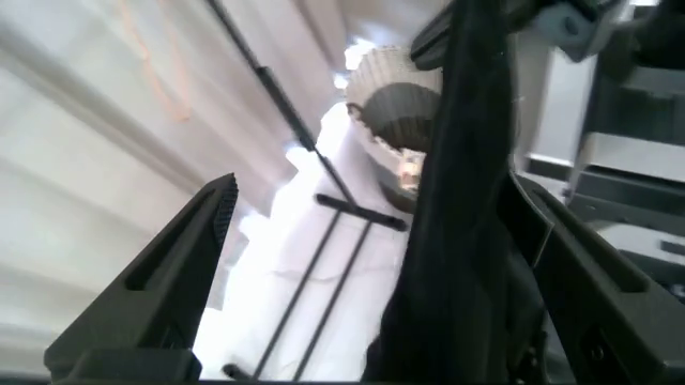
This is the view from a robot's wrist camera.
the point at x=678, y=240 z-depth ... 0.37 metres
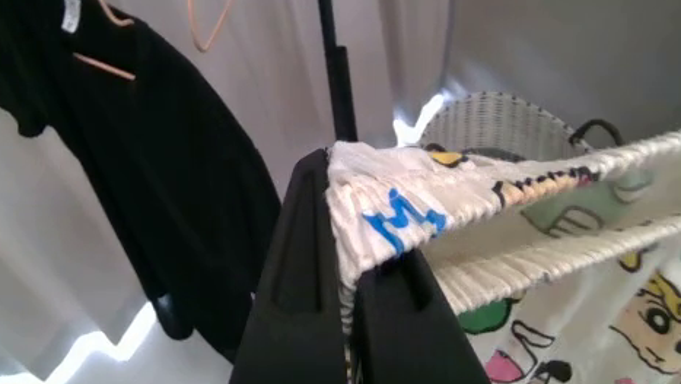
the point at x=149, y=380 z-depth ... 1.08 metres
